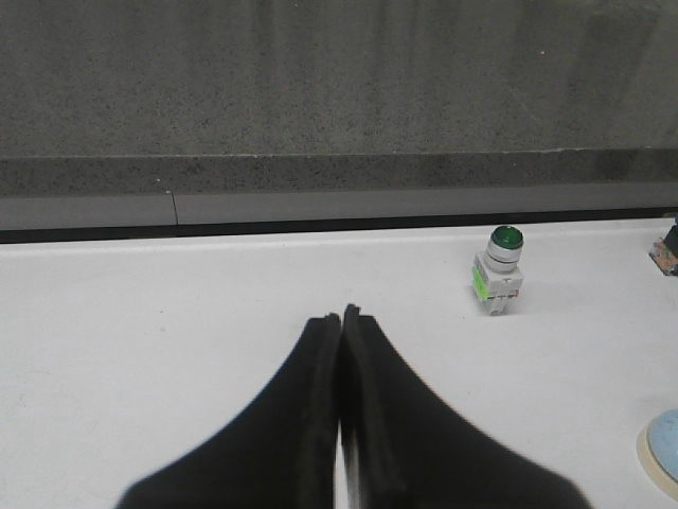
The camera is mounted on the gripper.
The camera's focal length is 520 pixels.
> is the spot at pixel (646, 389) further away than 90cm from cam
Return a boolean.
false
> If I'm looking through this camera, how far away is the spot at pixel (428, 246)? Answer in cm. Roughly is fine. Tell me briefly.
Approximately 53cm.
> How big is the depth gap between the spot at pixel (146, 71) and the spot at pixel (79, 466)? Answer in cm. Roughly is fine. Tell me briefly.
The gap is 25cm.
